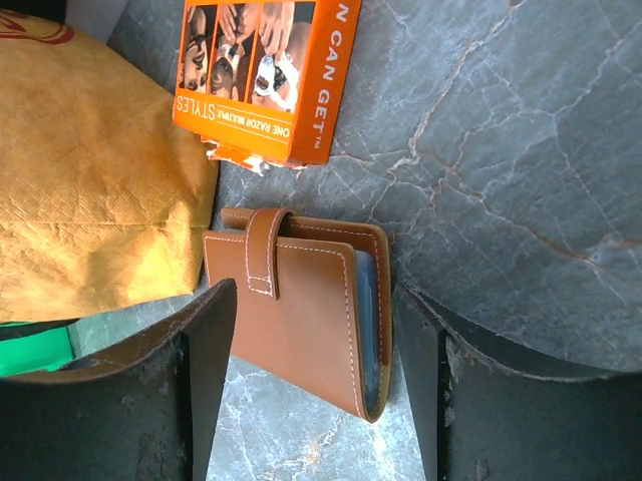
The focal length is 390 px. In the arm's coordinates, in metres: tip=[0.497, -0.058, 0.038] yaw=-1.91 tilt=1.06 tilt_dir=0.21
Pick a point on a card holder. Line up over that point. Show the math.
Card holder: at (293, 265)
Where the gripper would land: (314, 288)
Error right in the image ≈ -0.011 m
Error up in the image ≈ 0.008 m
Image right, in the arm's axes = (cos(yaw), sin(yaw)) = (cos(-1.91), sin(-1.91)) = (-0.333, -0.943)
Image up, in the arm's axes = (-sin(yaw), cos(yaw)) = (0.943, -0.333)
Move = error right × image right + error up × image up = -0.011 × (-0.333, -0.943) + 0.008 × (0.943, -0.333) = (0.011, 0.008) m
Goal = tip + move = (0.497, -0.058) + (0.011, 0.008) = (0.508, -0.050) m
Length of the move = √(0.011² + 0.008²) = 0.014 m
Lined up to begin with (within 0.02 m)? 0.014 < 0.02, so yes
